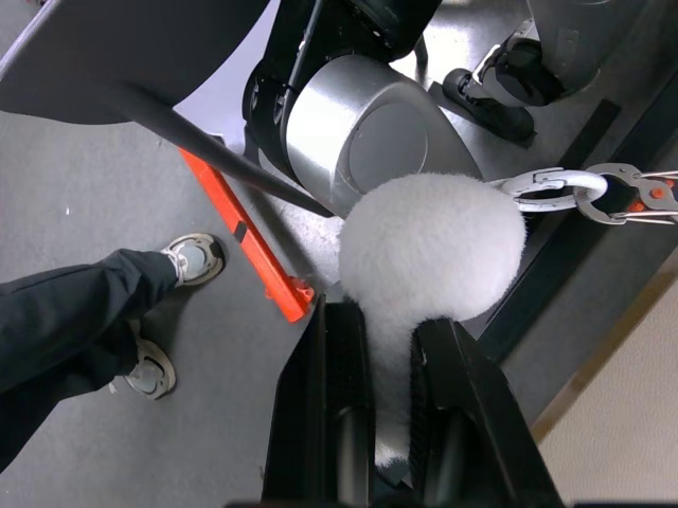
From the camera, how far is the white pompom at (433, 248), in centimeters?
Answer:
~7.6 cm
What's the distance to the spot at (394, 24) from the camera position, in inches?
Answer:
~10.3 in
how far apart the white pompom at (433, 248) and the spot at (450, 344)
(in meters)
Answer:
~0.017 m
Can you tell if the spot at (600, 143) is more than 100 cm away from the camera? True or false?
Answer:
False
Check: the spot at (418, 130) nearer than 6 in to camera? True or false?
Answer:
False
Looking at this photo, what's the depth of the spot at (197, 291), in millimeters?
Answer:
~1149 mm
